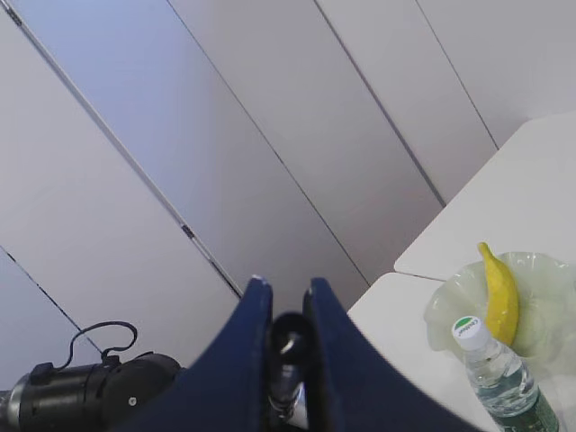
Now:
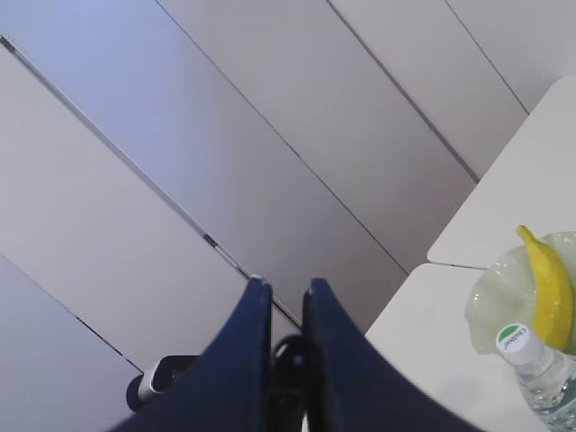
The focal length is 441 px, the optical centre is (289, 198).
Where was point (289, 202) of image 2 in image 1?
[267, 203]
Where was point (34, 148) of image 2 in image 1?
[25, 119]
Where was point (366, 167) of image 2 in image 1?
[344, 180]
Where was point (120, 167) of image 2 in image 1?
[108, 149]
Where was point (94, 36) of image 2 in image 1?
[100, 19]
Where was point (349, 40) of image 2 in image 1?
[342, 59]
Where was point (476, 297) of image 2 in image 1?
[435, 303]
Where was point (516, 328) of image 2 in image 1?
[470, 319]
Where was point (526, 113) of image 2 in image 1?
[496, 148]
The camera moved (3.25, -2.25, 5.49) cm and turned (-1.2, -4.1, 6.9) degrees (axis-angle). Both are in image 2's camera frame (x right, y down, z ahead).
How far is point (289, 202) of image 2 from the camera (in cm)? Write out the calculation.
Same point in image 1: (267, 203)
Lens distortion: small
Corrected for the turn = (267, 203) rotated by (1.2, 4.1, -6.9) degrees = (299, 194)
Shift in x = 299 - 289 = 10 px
Pixels from centre = 299 - 289 = 10 px
Depth = (focal length * move right - pixels from centre * move ahead) / shift = (441 * 3.25 - 10 * 5.49) / 10 = (1433.25 - 54.9) / 10 = 1378.35 / 10 = 137.8 cm
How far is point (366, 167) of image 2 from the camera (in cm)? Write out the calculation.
Same point in image 1: (344, 180)
Lens distortion: small
Corrected for the turn = (344, 180) rotated by (1.2, 4.1, -6.9) degrees = (373, 162)
Shift in x = 373 - 366 = 7 px, too small to triangulate
Depth by eye: about 150.6 cm
